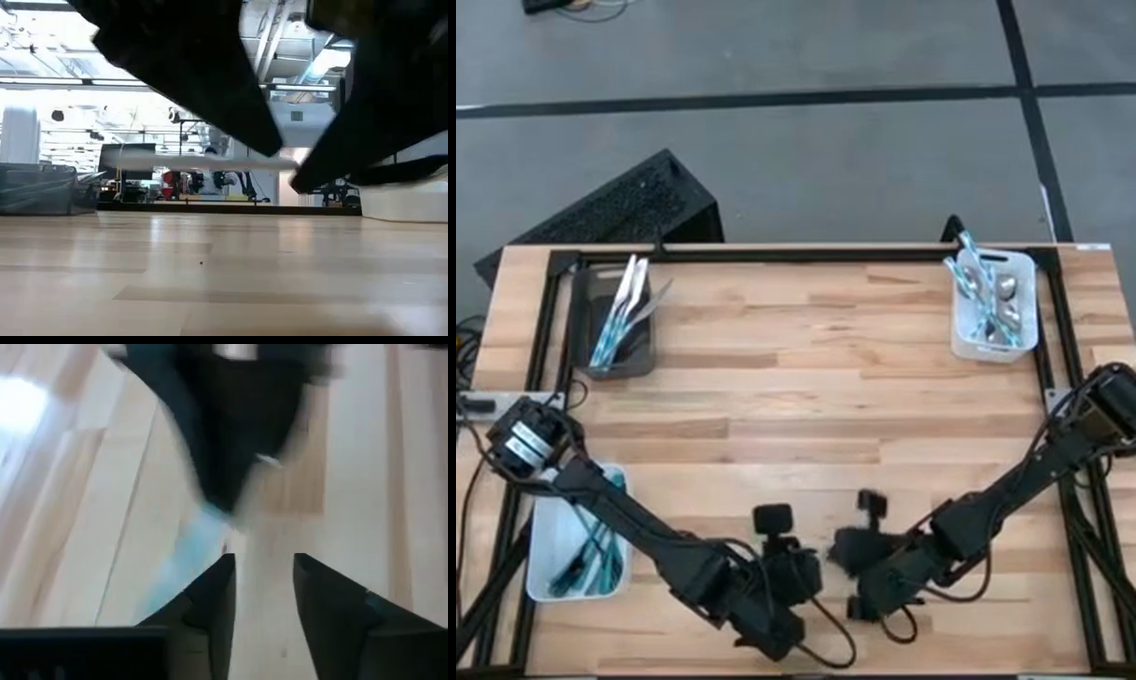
The side offset from the fingertips to the teal handle seen at 186,557 works out to 1.6 inches to the left.
The distance between the camera and the teal handle seen at 186,557 comes out to 7.4 inches.
